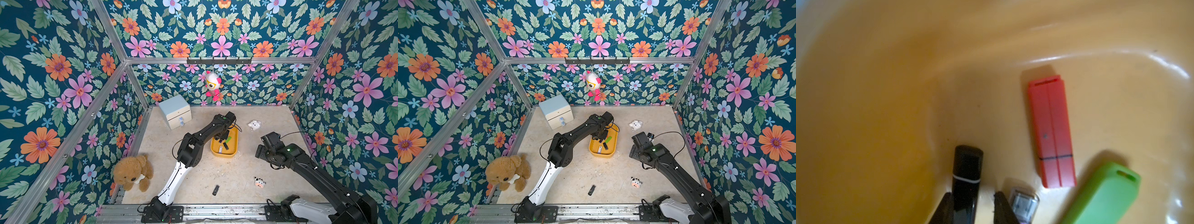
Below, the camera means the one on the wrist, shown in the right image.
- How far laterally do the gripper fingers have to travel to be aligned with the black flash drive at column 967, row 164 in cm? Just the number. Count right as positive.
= -0.7
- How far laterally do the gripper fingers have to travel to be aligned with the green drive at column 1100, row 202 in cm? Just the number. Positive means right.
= +6.5
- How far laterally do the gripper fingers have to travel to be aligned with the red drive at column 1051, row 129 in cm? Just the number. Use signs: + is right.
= +3.8
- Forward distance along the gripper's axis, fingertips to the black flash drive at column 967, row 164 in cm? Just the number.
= 0.6
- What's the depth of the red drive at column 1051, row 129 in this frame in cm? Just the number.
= 8.0
